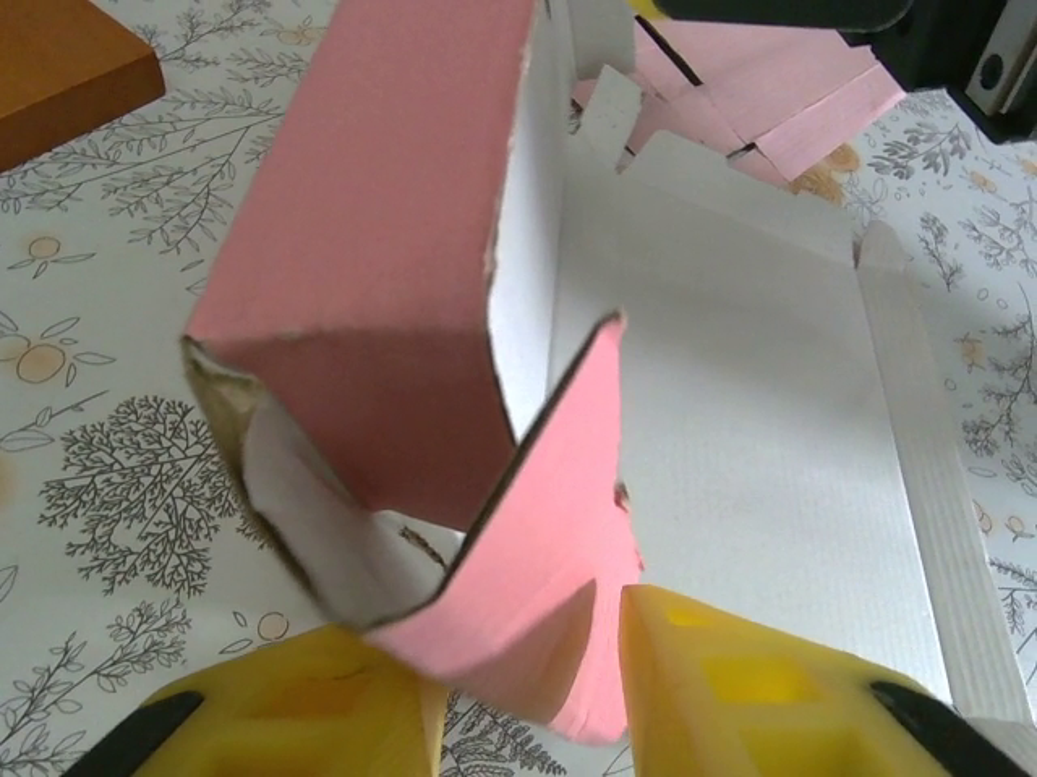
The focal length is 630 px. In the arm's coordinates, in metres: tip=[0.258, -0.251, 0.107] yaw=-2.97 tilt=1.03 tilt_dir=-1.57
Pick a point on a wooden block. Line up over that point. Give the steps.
Wooden block: at (76, 72)
Spot straight below the gripper: (445, 692)
Error right in the picture ≈ -0.140 m
Error up in the picture ≈ 0.184 m
Picture right, in the arm's axes = (cos(yaw), sin(yaw)) = (cos(-2.97), sin(-2.97)) = (-0.985, -0.171)
Picture up, in the arm's axes = (-sin(yaw), cos(yaw)) = (0.171, -0.985)
Move = error right × picture right + error up × picture up = -0.140 × (-0.985, -0.171) + 0.184 × (0.171, -0.985) = (0.169, -0.157) m
Goal = tip + move = (0.258, -0.251) + (0.169, -0.157) = (0.427, -0.408) m
Distance to move = √(0.169² + (-0.157)²) = 0.231 m
Lined up before the move (within 0.02 m)? 0.231 ≥ 0.02, so no
